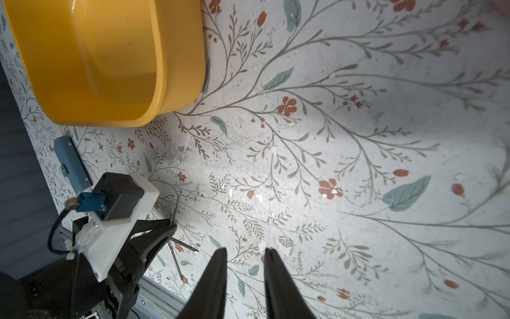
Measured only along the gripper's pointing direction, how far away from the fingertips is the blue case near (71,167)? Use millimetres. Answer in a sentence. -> Along the gripper's pointing direction, the blue case near (71,167) lies ahead of the fingertips by 245 mm.
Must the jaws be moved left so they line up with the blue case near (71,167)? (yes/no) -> Yes.
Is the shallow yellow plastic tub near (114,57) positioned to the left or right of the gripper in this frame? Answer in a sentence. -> Relative to the gripper, the shallow yellow plastic tub near (114,57) is on the left.
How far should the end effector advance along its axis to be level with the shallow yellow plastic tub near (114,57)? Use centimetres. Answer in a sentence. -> Projected onto the approach axis, the distance from the fingertips to the shallow yellow plastic tub near (114,57) comes to 20.1 cm.
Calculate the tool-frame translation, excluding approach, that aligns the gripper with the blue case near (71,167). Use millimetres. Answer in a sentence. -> The sideways and vertical offset from the gripper's axis to the blue case near (71,167) is 356 mm to the left and 92 mm down.
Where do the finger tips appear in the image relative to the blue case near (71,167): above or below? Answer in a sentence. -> In the image, the finger tips are below the blue case near (71,167).
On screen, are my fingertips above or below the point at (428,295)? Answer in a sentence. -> The fingertips appear above the point at (428,295) in the picture.
